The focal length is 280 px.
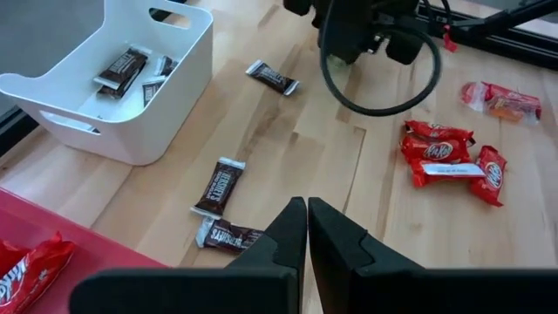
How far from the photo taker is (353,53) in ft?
1.03

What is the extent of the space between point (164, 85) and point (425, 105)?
0.35 metres

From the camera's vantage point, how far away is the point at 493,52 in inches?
19.58

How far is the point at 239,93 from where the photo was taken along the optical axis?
1.250 ft

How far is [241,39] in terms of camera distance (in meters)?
0.45

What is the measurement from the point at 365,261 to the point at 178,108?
0.964 ft

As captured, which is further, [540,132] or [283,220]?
[540,132]

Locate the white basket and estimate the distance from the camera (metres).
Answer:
[123,79], 0.350 metres

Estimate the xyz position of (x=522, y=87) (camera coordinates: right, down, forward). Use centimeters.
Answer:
(39.0, -11.6, 45.1)

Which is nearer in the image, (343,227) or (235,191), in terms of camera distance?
(343,227)

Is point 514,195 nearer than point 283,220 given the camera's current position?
No

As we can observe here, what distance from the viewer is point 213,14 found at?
1.583 feet

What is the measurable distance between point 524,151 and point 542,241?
13.0cm

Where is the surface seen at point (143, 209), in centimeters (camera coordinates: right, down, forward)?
(-13.7, 5.0, 27.9)

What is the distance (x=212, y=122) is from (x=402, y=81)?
29.2 centimetres

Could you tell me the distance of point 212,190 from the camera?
0.29m

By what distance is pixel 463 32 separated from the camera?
19.46 inches

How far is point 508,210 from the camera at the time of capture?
0.32 m
